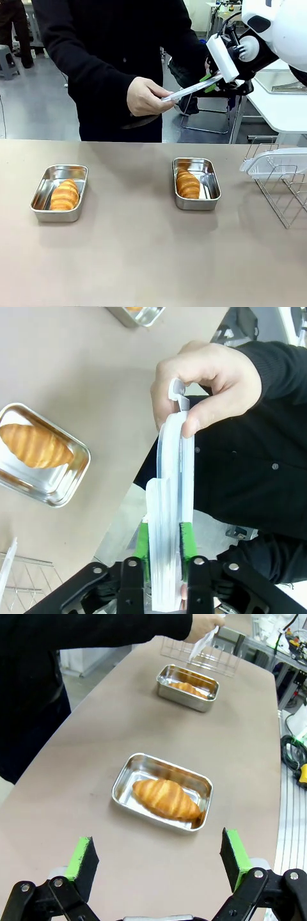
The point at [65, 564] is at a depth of 48.4 centimetres.
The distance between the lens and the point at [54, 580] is 46.9 centimetres.
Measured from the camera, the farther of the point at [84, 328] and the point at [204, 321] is the point at [204, 321].
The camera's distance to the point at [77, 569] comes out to 51.1 centimetres.
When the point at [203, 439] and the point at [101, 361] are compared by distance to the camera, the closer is the point at [101, 361].
